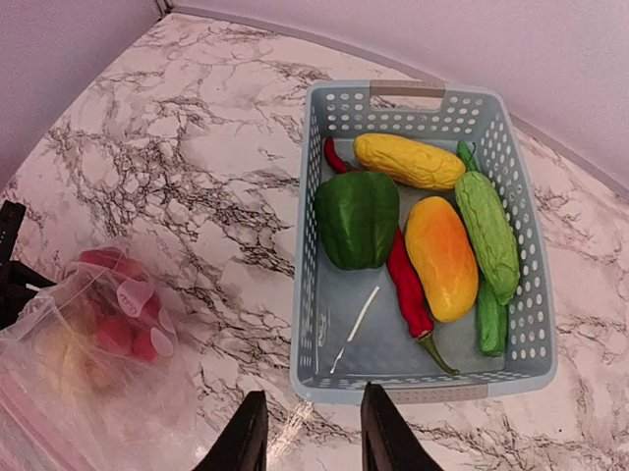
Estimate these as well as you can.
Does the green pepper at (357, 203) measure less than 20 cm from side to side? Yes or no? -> yes
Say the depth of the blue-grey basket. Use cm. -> Close to 34.9 cm.
